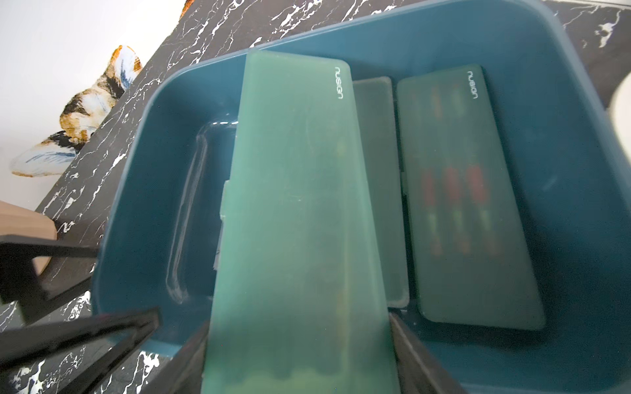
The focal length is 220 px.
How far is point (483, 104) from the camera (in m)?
0.170
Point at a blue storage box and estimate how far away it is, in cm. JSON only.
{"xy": [504, 23], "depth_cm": 15.0}
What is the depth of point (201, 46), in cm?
38.2
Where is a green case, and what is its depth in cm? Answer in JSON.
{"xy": [476, 282], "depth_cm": 14.1}
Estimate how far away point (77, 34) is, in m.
0.370
